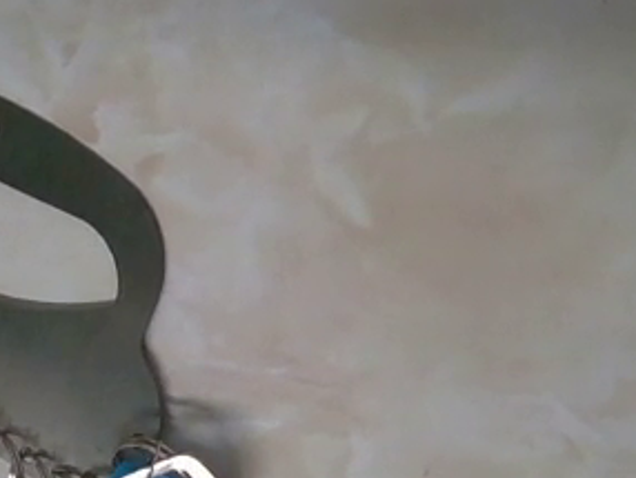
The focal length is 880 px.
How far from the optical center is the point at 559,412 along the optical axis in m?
0.18

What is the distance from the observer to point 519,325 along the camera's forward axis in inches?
7.24

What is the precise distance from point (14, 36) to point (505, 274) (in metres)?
0.13

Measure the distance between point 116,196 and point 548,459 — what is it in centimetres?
11.5

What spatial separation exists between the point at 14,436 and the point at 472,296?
4.83 inches

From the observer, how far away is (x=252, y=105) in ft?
0.66

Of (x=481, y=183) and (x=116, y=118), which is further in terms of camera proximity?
(x=116, y=118)

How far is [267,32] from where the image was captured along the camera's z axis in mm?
198

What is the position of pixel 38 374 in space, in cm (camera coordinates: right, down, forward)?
(-7.1, 3.5, 21.7)

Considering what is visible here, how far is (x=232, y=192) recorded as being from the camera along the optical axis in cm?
20.1

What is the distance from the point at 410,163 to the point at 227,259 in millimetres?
47

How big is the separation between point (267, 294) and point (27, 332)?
0.217 ft

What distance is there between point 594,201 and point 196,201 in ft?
0.28

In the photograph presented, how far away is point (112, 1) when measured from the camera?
20.9 centimetres

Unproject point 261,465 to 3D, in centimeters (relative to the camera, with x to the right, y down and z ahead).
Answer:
(-1.3, 5.3, 20.1)

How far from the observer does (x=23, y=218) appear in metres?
0.22

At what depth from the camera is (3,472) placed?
0.22m

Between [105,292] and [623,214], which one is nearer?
[623,214]

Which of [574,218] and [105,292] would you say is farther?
[105,292]

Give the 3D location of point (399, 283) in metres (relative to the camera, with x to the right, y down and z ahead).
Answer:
(0.017, 0.010, 0.191)

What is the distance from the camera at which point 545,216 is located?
0.18 meters
